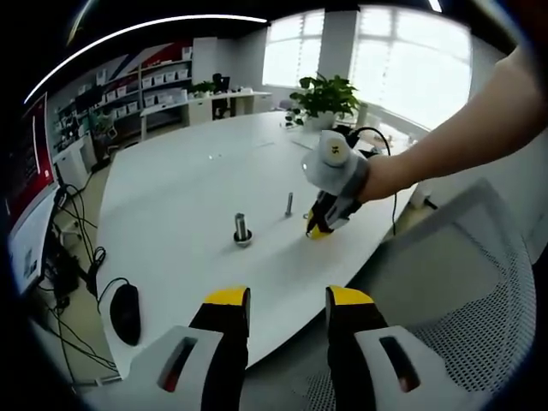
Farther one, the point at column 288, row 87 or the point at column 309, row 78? the point at column 288, row 87
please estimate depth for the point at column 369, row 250 0.349 m
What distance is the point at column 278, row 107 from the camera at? 3.249 m
